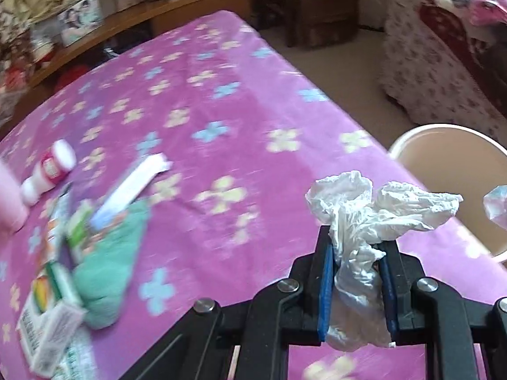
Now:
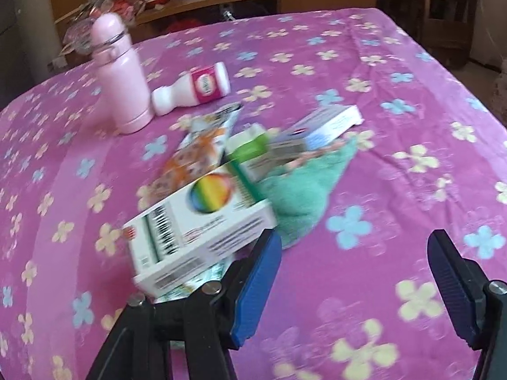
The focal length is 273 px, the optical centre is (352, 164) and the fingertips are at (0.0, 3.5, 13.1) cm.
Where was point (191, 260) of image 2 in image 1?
[48, 350]
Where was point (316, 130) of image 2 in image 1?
[104, 205]
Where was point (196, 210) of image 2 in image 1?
[37, 311]
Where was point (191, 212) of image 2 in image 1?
[36, 313]
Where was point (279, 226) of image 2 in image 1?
[89, 310]
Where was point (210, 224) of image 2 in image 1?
[44, 322]
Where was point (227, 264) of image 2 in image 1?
[76, 346]
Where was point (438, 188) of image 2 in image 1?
[240, 227]
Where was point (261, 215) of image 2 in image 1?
[67, 310]
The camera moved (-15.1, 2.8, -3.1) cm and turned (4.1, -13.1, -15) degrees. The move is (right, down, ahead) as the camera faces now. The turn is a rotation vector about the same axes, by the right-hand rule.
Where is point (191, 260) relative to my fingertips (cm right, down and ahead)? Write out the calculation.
Same point in image 1: (48, 350)
Lens distortion: too large to triangulate
Estimated depth ≈ 14.0 cm
Right of the camera ≈ -9.9 cm
Down from the camera ≈ 5.9 cm
Offset = (right, down, depth) − fingertips = (-9.9, 5.9, 14.0) − (0.0, 3.5, 13.1) = (-9.9, 2.4, 0.9) cm
Is that point where the fingertips would close? no
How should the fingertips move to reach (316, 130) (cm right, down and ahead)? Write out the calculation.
Same point in image 1: (104, 205)
Lens distortion: too large to triangulate
Estimated depth ≈ 24.0 cm
Right of the camera = (x − centre x) × depth / focal length = (316 − 352) × 24.0 / 273 = -3.2 cm
Down from the camera = (y − centre y) × depth / focal length = (130 − 164) × 24.0 / 273 = -3.0 cm
Offset = (right, down, depth) − fingertips = (-3.2, -3.0, 24.0) − (0.0, 3.5, 13.1) = (-3.2, -6.5, 10.9) cm
Is that point where the fingertips would close? no
